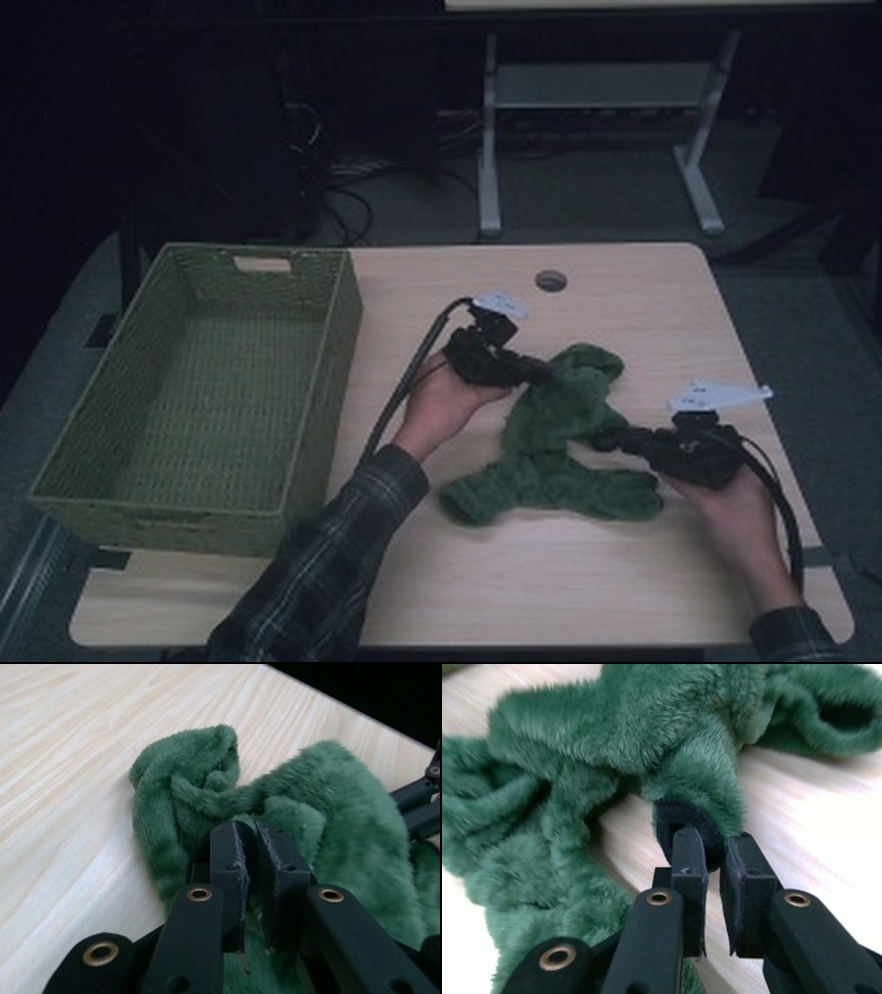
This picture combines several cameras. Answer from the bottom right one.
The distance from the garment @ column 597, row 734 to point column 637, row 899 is 6.3 centimetres.
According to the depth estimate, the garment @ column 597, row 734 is 10.6 centimetres from the camera.
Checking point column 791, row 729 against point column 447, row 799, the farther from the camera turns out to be point column 791, row 729.
